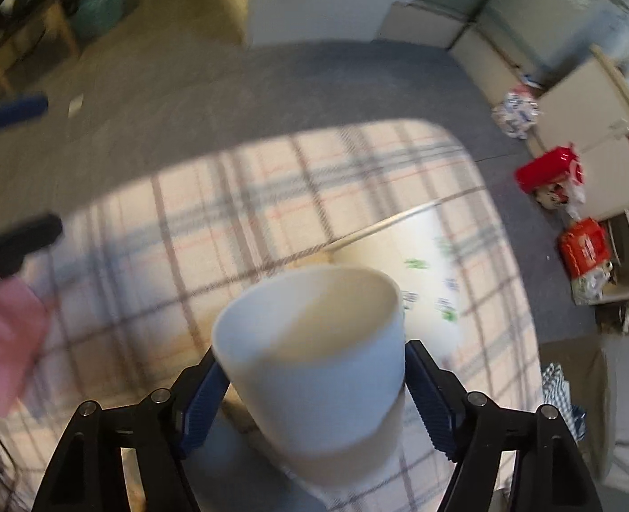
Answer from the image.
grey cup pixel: (257, 488)
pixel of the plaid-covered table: (213, 219)
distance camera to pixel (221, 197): 6.9 in
